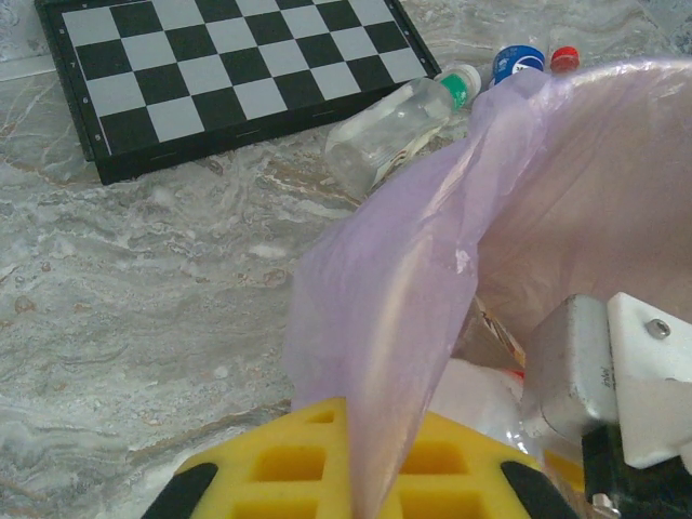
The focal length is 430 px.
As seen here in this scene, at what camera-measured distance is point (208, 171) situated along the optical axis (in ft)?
1.346

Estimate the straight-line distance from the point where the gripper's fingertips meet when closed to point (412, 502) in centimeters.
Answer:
3.6

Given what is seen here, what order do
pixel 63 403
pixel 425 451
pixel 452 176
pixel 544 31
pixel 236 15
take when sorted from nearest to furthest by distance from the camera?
pixel 425 451, pixel 452 176, pixel 63 403, pixel 236 15, pixel 544 31

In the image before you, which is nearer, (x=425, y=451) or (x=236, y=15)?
(x=425, y=451)

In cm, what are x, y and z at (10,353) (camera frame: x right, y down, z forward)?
(-26.7, 7.3, 32.8)

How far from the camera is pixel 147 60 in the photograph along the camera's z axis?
1.284ft

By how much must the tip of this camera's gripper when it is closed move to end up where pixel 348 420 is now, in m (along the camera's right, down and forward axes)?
(-0.002, -0.006, -0.017)

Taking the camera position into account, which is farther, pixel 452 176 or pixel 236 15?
pixel 236 15

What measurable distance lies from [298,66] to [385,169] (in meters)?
0.141

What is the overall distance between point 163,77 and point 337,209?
0.202 m

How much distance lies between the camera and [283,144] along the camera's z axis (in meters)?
0.436

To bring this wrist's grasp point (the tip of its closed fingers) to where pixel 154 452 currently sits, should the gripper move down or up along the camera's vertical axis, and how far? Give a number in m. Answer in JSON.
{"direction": "down", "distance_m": 0.114}

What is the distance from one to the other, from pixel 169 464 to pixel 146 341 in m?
0.098

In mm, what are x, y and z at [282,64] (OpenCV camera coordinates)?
(-68, -195, 420)

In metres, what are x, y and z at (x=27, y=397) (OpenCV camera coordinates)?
(-0.247, 0.105, 0.320)

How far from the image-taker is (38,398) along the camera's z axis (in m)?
0.322

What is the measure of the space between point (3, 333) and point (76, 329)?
0.169 ft

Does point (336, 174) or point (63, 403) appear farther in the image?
point (336, 174)

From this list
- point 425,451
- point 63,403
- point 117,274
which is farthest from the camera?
point 117,274

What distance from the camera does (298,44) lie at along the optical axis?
0.431 m

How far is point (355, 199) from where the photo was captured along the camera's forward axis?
1.414ft

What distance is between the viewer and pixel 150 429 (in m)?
0.330

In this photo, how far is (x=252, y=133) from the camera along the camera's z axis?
40.9 centimetres

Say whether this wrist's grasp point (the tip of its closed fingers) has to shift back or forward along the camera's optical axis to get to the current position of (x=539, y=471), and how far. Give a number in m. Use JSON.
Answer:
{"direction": "back", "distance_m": 0.033}

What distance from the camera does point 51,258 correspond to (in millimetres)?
356

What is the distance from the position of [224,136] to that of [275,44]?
11.4 centimetres

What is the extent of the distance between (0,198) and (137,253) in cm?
12.6
